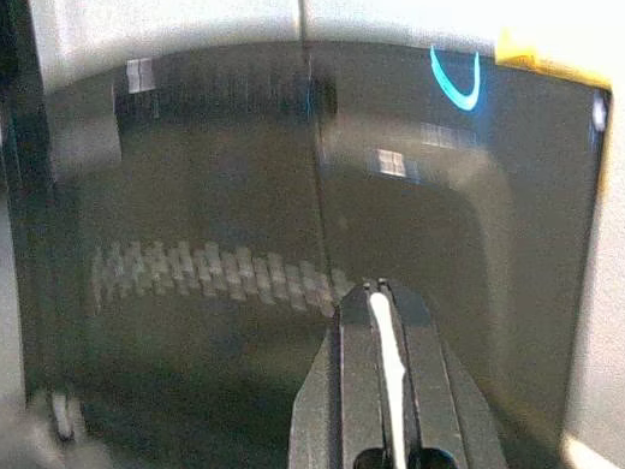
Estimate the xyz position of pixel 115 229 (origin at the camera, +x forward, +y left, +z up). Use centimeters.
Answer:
(37.3, 14.9, 0.4)

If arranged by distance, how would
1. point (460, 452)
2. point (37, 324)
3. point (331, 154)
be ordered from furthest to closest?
1. point (37, 324)
2. point (331, 154)
3. point (460, 452)

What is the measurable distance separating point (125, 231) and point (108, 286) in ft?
0.153

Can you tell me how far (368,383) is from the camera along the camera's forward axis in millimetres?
76

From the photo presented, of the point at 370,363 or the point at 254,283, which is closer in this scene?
the point at 370,363

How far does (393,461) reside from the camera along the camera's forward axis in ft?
0.230

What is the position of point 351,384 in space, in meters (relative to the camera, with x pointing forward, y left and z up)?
(0.076, -0.006, -0.024)

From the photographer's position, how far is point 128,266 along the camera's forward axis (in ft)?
1.219

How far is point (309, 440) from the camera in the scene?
7.0 centimetres

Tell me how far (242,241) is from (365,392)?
0.258 meters

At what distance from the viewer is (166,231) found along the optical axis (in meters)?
0.355

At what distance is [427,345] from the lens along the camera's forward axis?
0.084 m

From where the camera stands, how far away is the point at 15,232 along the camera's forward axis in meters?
0.398

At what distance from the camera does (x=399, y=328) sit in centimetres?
8.8

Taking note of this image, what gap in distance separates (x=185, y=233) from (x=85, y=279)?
0.346 feet

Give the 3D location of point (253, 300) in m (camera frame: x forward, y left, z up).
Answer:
(0.320, 0.039, -0.043)

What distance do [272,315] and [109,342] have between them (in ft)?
0.490

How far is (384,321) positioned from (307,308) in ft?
0.696

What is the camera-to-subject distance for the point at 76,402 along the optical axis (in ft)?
1.246

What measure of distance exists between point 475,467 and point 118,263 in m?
0.354

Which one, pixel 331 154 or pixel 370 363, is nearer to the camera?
pixel 370 363

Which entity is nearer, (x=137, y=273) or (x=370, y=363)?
(x=370, y=363)

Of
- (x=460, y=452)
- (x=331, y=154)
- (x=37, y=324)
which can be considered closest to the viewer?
(x=460, y=452)
